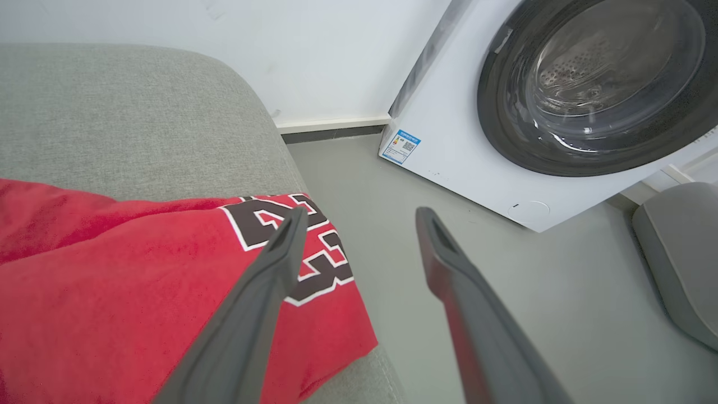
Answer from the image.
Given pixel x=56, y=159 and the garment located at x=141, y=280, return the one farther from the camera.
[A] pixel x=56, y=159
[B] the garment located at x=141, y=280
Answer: A
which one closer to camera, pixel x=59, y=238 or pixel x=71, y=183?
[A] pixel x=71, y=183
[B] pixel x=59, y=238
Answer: B
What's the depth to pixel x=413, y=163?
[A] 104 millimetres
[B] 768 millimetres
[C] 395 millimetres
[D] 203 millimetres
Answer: B
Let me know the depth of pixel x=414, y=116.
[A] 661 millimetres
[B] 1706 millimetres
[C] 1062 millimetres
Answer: A
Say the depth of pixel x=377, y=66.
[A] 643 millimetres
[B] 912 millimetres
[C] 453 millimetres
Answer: A
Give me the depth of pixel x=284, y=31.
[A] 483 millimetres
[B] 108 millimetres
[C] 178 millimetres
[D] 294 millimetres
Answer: A
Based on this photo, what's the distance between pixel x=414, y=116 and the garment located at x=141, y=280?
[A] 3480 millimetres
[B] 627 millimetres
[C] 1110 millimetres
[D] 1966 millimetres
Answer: B
